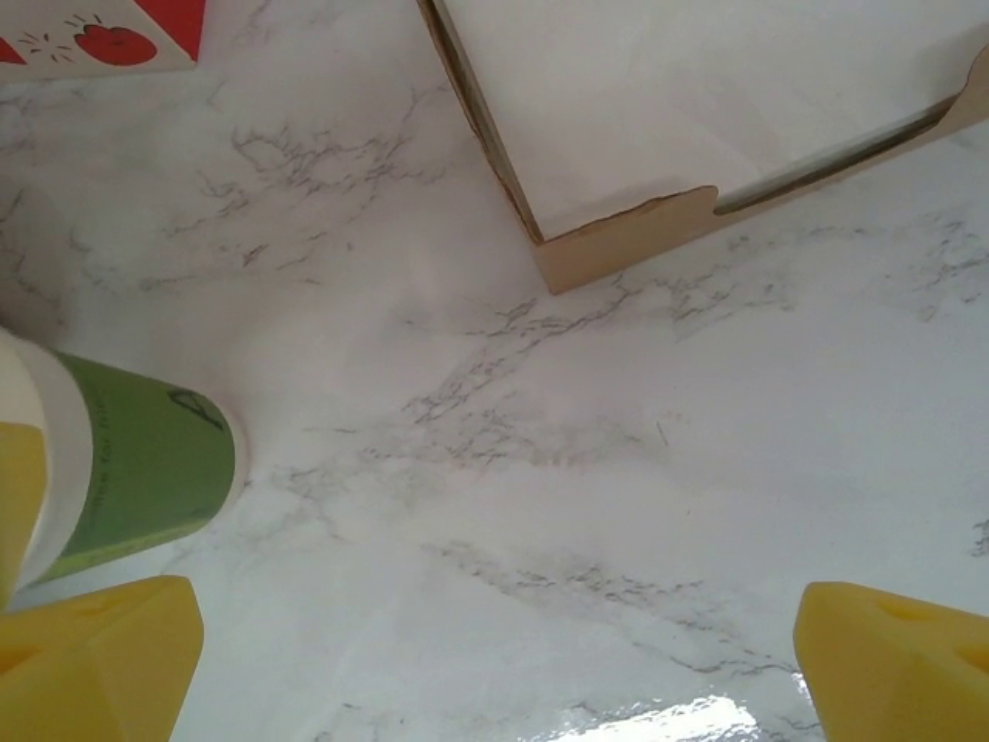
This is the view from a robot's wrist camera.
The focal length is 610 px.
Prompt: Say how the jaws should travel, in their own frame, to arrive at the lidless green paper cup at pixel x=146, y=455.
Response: 12.0 cm left, 3.8 cm down and 10.4 cm forward.

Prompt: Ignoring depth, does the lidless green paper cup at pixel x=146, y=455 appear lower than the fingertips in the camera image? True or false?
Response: False.

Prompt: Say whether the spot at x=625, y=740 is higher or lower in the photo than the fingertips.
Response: Lower.

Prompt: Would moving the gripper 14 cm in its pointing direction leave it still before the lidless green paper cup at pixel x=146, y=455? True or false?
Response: False.

